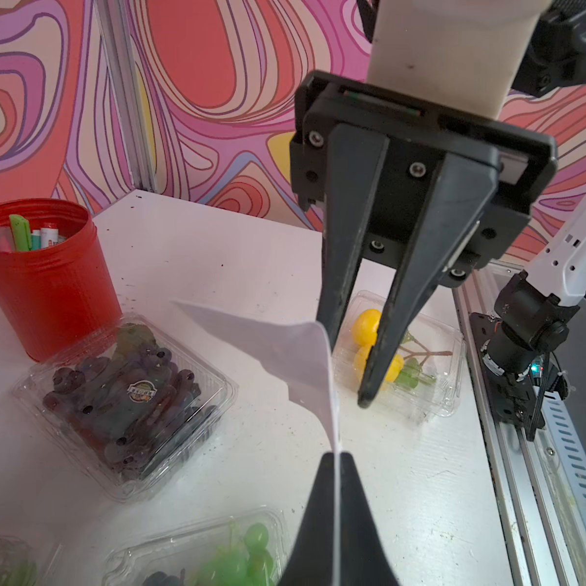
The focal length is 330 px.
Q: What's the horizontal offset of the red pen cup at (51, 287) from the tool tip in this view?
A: 0.30 metres to the left.
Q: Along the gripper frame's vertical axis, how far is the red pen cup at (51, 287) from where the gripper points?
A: 0.07 metres down.
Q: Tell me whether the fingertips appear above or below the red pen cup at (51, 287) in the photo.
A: Below.
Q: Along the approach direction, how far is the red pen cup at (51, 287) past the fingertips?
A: 0.24 metres.
